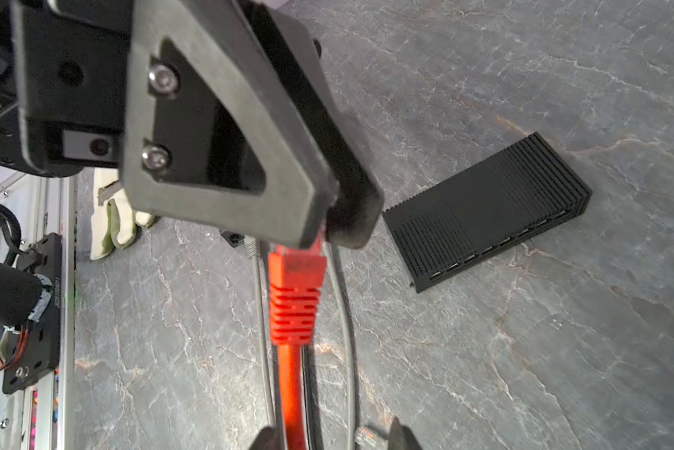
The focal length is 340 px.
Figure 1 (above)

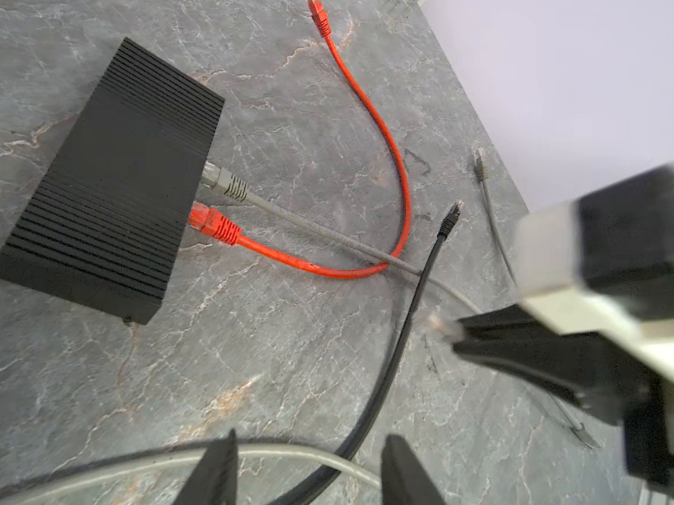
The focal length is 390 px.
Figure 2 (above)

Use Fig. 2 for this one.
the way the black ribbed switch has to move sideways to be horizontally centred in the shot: right.
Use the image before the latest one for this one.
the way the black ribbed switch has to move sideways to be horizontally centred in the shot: left.
